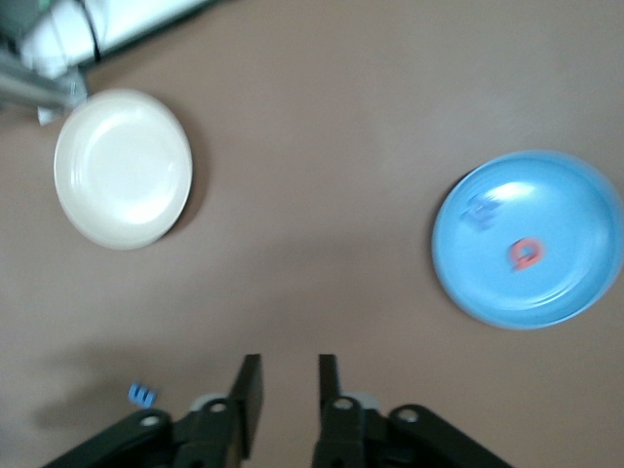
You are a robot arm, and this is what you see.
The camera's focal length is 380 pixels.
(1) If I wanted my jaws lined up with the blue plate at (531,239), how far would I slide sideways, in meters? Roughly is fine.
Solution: Should be 0.27 meters right.
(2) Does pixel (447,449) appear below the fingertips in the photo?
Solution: Yes.
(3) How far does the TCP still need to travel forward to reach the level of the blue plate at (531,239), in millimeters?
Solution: About 273 millimeters.
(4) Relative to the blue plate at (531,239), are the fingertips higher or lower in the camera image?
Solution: In the camera image, the fingertips appear lower than the blue plate at (531,239).
